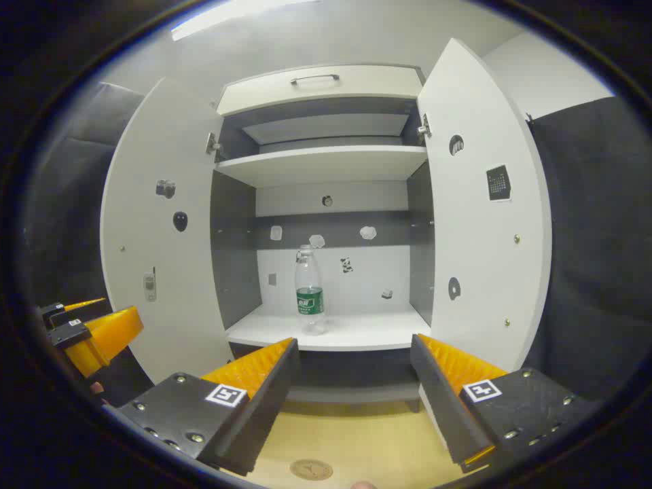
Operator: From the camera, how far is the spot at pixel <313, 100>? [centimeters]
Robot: It's roughly 39.8 centimeters from the lens.
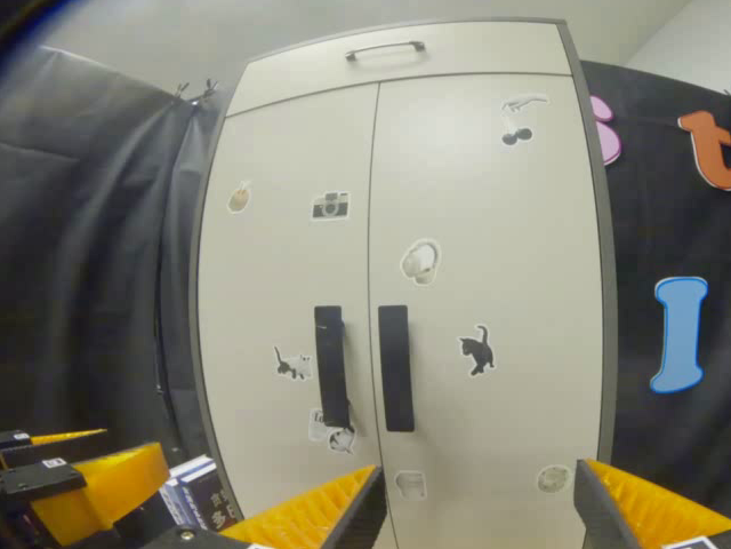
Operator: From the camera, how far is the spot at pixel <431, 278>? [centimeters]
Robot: It's roughly 36.8 centimeters from the lens.
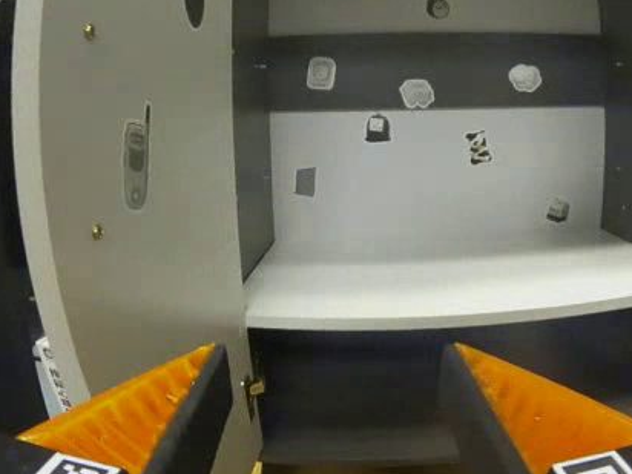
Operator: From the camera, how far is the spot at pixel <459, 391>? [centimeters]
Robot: It's roughly 13.7 centimeters from the lens.
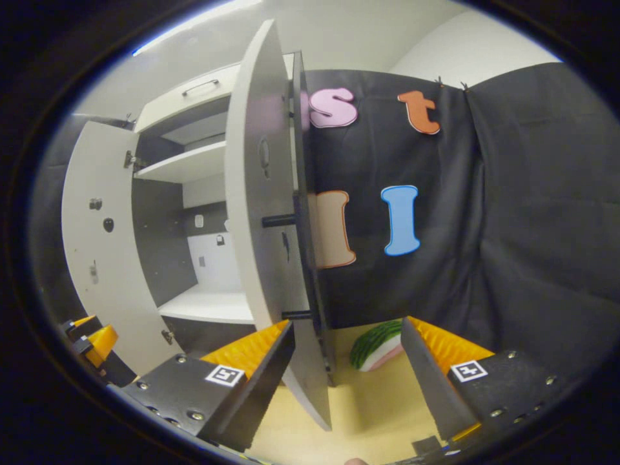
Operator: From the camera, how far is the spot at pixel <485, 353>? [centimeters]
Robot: It's roughly 6.1 centimeters from the lens.
